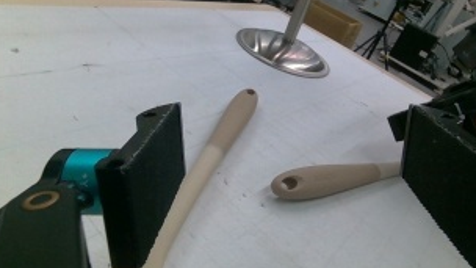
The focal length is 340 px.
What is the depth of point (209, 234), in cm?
20.2
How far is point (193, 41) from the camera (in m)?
0.429
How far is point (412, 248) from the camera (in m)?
0.255
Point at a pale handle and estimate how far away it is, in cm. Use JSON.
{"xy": [304, 184], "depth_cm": 24.7}
